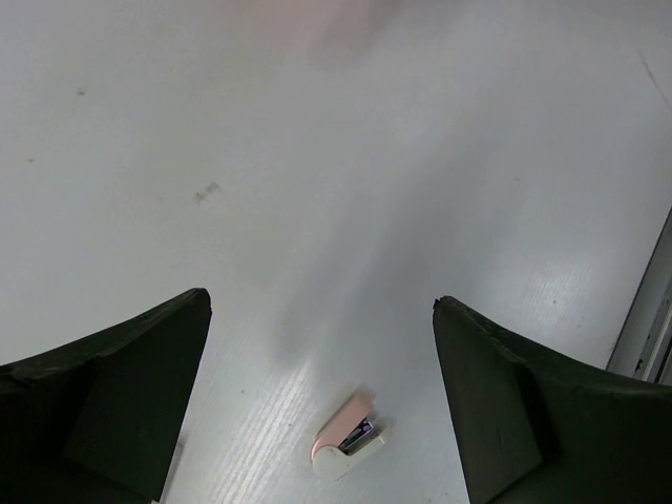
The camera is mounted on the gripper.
How long would a straight line from point 203,118 to point 156,353 be (inches)?
approximately 13.3 inches
Report the point-to-point distance between point 578,403 and point 130,282. Measure in inches.
approximately 14.7 inches
Which object has the greater depth, point 182,204 or point 578,403?
point 182,204
Can you see whether point 261,211 or point 156,353 is farther from the camera?
point 261,211
What distance is point 130,282 from the camera at (inches)?
approximately 14.3 inches
